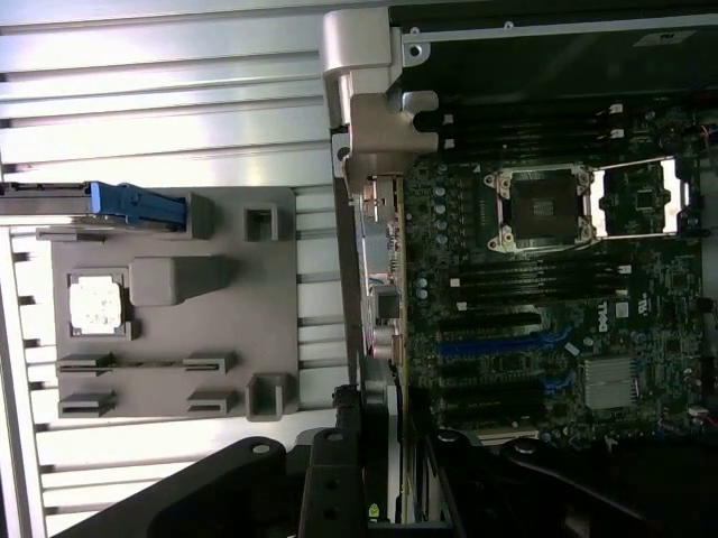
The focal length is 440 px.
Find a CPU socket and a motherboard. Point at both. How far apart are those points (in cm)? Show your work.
CPU socket: pixel (542, 201), depth ~ 38.1 cm
Motherboard: pixel (550, 257), depth ~ 38.4 cm
Gap in the image plane ~ 4.9 cm
Depth gap = 38.4 - 38.1 = 0.3 cm
Total distance = sqrt(gap in the image plane**2 + depth gap**2) = sqrt(4.9**2 + 0.3**2) = 4.9 cm
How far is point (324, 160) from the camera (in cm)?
39.7
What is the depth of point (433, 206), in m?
0.380
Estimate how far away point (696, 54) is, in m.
0.297
